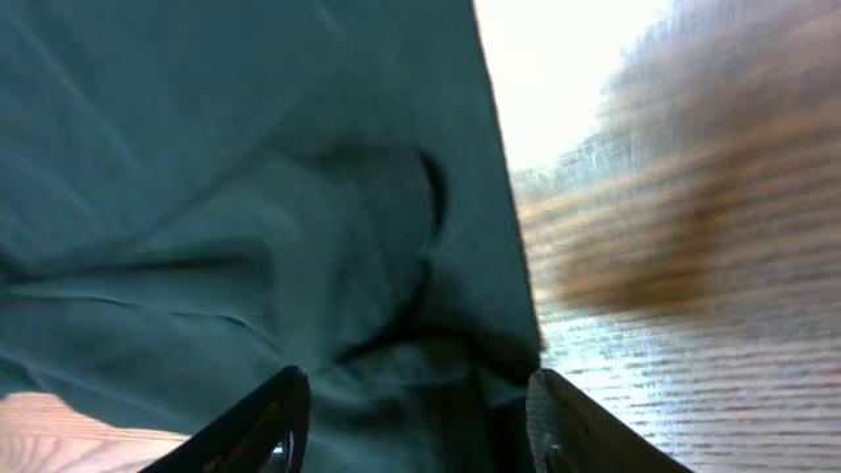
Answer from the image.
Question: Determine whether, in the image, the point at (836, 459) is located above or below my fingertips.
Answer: below

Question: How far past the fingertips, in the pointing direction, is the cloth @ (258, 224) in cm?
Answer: approximately 7.2 centimetres

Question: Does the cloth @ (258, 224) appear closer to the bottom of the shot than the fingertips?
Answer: no

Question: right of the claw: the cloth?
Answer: no

